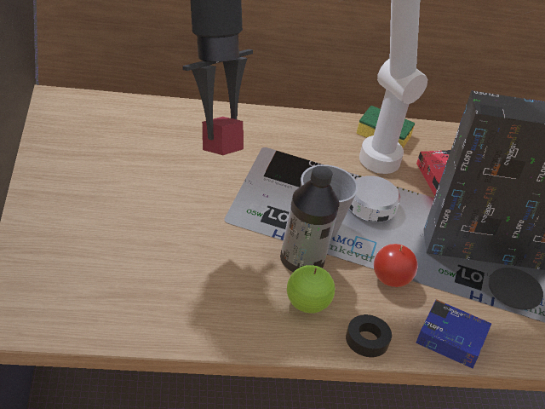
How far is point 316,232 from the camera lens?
1.347m

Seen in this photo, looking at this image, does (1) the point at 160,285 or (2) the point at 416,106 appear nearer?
(1) the point at 160,285

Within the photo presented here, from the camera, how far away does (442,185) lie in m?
1.437

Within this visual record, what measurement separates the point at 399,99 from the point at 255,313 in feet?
1.463

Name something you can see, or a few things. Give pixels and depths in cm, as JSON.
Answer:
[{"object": "block", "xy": [224, 135], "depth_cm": 130.3}, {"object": "bottle", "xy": [310, 221], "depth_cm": 133.5}]

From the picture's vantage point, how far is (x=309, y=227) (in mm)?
1341

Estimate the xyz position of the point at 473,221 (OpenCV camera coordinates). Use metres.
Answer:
(0.311, 0.026, 1.431)

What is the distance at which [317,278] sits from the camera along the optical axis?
131.6cm

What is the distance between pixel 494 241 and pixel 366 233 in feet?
0.660

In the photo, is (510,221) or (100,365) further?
(510,221)

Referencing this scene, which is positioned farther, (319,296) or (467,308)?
(467,308)

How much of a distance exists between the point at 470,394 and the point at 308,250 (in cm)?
93.4

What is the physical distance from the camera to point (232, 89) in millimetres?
1321

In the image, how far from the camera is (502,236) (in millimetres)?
1448

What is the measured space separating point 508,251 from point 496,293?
7.9cm

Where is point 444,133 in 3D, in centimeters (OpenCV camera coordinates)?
(32.3, -13.4, 174.3)

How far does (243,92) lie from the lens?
1.921m

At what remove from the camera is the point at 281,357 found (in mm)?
1280
